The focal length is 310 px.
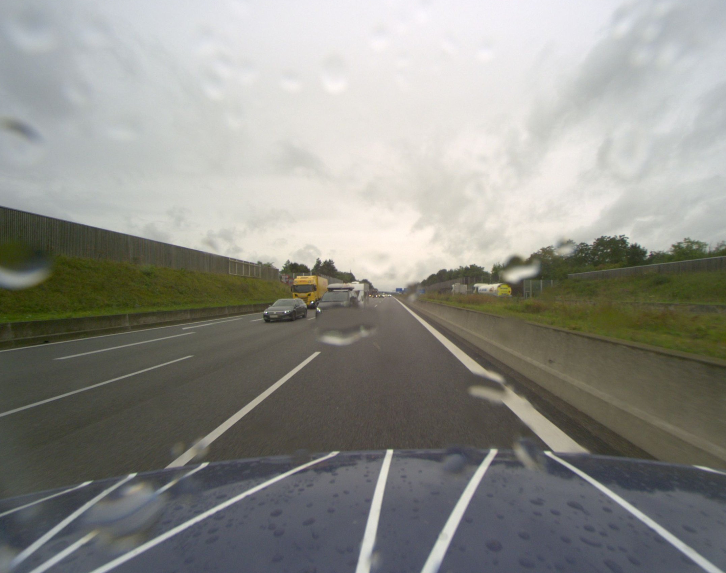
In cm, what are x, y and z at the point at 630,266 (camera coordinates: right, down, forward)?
(3646, -269, 3862)

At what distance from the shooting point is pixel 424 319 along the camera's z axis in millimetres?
18397

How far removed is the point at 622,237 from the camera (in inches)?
2348

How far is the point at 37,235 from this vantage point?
2211cm

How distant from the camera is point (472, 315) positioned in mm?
9015

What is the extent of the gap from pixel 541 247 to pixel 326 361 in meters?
69.9

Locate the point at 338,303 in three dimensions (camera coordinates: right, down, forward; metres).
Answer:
(-1.23, 0.94, 17.14)

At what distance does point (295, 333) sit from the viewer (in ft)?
45.5

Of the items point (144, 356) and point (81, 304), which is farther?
point (81, 304)

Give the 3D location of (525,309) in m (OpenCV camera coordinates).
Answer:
(5.17, 0.75, 9.27)

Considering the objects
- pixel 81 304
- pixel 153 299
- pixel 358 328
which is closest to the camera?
pixel 358 328

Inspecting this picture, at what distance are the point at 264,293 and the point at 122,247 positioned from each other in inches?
756

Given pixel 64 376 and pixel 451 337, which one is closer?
pixel 64 376

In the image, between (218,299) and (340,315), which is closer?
(340,315)

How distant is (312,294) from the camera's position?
35.9m

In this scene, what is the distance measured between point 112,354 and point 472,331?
1136cm

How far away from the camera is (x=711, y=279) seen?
2518 centimetres

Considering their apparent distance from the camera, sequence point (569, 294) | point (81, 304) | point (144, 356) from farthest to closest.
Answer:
point (569, 294), point (81, 304), point (144, 356)

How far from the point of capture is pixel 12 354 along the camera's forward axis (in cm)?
1171

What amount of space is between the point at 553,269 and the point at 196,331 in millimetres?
66072

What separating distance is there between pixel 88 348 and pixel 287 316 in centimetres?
906

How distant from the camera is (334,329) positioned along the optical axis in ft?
49.3

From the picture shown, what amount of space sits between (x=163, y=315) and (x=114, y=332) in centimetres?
355
